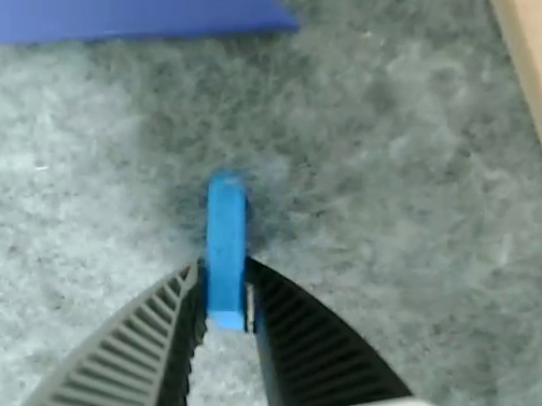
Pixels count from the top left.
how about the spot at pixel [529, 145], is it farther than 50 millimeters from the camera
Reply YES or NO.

YES

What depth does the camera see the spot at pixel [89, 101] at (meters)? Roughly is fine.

0.11 meters

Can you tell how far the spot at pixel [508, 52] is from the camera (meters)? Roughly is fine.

0.11 meters

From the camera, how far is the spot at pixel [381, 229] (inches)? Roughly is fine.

5 inches

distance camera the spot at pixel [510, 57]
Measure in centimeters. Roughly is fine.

11 centimeters

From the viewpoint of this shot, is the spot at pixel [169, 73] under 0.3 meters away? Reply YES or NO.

YES

